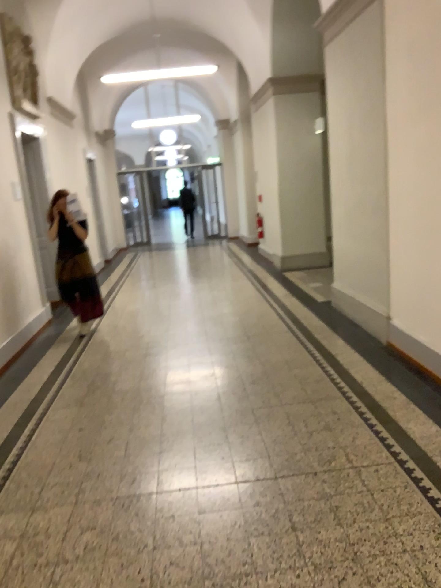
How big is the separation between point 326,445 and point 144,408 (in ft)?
4.34

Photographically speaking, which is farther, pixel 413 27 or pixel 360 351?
pixel 360 351

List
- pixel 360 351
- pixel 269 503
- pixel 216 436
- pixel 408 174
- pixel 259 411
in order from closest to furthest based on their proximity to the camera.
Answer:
1. pixel 269 503
2. pixel 216 436
3. pixel 259 411
4. pixel 408 174
5. pixel 360 351

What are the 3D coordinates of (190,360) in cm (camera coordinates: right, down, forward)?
(-27, 60, 436)

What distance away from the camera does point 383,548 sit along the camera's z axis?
1.97m

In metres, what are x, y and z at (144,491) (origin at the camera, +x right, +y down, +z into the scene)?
(-0.39, 1.00, 2.49)

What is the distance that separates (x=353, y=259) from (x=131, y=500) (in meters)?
3.28

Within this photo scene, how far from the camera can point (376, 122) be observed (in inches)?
158

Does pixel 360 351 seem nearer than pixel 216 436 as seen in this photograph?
No

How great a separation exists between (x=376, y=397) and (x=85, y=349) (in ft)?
9.66

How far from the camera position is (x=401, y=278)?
3.84 meters

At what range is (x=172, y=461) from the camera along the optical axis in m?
2.74

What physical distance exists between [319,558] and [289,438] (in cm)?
95

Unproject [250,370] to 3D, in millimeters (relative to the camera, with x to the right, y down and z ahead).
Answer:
(236, 630, 4027)

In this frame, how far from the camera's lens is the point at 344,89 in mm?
4531

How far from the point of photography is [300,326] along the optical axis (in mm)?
4973

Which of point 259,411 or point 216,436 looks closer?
point 216,436

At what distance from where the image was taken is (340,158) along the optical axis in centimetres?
490

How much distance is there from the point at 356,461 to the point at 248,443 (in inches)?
24.3

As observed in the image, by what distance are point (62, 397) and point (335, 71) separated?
3761 mm

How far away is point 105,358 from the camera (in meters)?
4.65

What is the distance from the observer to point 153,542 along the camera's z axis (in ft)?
6.97

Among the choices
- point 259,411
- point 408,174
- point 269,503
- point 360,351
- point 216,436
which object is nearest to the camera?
point 269,503
